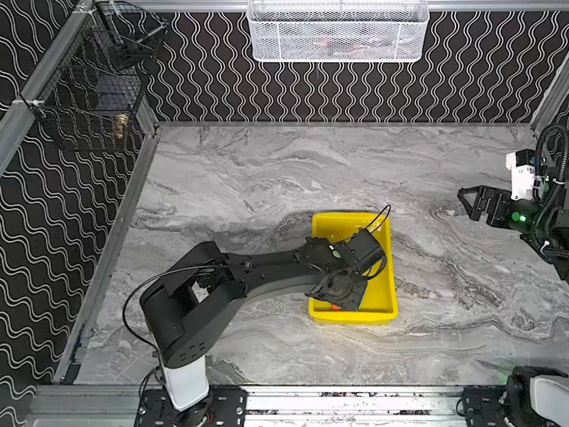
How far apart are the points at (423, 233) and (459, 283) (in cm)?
14.2
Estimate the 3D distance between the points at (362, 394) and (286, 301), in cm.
24.0
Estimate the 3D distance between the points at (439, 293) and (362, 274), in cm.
28.0
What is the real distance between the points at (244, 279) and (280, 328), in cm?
41.6
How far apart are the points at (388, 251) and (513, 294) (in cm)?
29.7
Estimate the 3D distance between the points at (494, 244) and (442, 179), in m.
0.216
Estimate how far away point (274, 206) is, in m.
1.050
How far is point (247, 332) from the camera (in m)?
0.856
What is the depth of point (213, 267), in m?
0.505
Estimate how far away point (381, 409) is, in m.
0.771
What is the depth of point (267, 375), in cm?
80.4
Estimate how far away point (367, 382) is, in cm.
79.5
